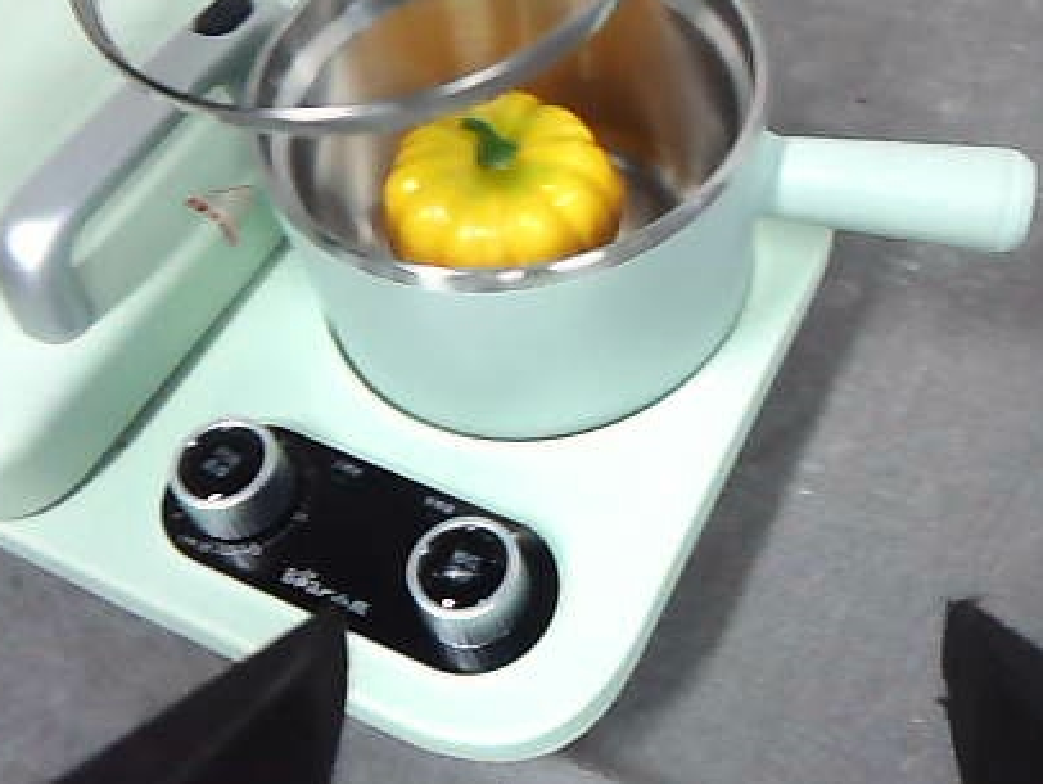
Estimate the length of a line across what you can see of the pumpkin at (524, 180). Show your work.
Physical size ≈ 7.6 cm
Opposite edges: (389, 231), (606, 150)
Size in the image = sqrt((606 - 389)^2 + (231 - 150)^2) = 232 px
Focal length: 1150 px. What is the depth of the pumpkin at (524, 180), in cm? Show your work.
Depth = focal length * physical size / size in the image = 1150 * 7.6 / 232 = 37.7 cm
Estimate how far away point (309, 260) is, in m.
0.34
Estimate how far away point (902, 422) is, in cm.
43.9
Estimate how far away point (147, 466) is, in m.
0.38
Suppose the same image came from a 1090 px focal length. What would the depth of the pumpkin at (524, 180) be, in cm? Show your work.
Depth = focal length * physical size / size in the image = 1090 * 7.6 / 232 = 35.7 cm
